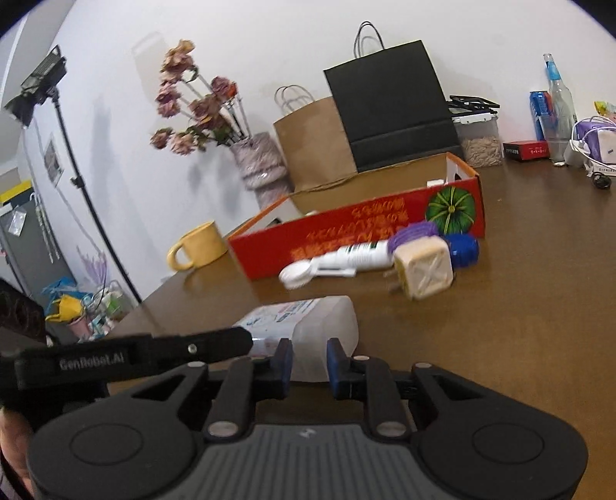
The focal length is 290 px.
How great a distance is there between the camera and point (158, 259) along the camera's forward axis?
1330 mm

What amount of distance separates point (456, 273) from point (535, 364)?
129 millimetres

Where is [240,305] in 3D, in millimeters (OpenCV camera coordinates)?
(-88, 36, 359)

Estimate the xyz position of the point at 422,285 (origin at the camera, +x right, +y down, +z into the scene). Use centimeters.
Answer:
(9.5, 0.7, 22.7)

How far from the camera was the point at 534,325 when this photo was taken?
0.502ft

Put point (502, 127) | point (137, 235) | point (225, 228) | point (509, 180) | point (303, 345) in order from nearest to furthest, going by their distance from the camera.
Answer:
point (303, 345)
point (509, 180)
point (502, 127)
point (225, 228)
point (137, 235)

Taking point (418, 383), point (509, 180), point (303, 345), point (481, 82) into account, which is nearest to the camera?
point (418, 383)

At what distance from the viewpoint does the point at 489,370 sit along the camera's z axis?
144 mm

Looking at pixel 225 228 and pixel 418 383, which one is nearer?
pixel 418 383

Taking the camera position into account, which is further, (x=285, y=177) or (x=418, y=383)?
(x=285, y=177)

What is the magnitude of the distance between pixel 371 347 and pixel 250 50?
35.08 inches

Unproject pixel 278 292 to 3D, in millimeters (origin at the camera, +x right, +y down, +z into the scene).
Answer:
(-37, 19, 349)

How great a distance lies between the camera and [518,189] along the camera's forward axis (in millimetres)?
357

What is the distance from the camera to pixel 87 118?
1022 mm

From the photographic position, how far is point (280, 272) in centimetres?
38.8

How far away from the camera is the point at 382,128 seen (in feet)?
1.885

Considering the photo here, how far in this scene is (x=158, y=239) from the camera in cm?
124.8

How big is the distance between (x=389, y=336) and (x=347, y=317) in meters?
0.056

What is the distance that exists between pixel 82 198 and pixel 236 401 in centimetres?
203.9

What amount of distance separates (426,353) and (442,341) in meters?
0.015

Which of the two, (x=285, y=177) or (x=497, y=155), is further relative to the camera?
(x=285, y=177)

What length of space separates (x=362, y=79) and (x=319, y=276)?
0.498 meters

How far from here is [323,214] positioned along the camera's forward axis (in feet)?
1.050
